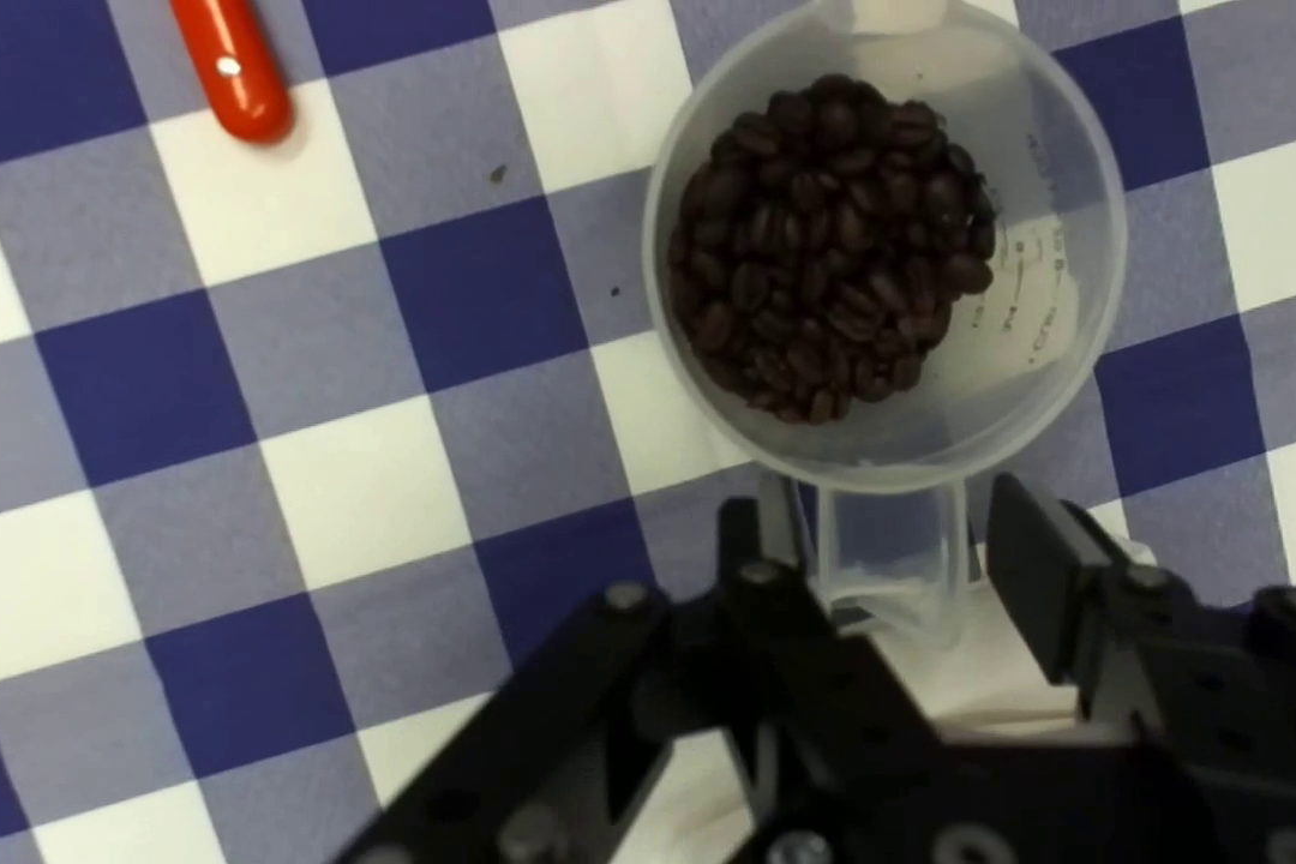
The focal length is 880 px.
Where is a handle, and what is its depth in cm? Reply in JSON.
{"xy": [253, 103], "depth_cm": 21.0}
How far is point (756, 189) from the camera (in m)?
0.185
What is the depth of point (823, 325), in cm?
19.5
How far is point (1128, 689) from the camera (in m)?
0.100
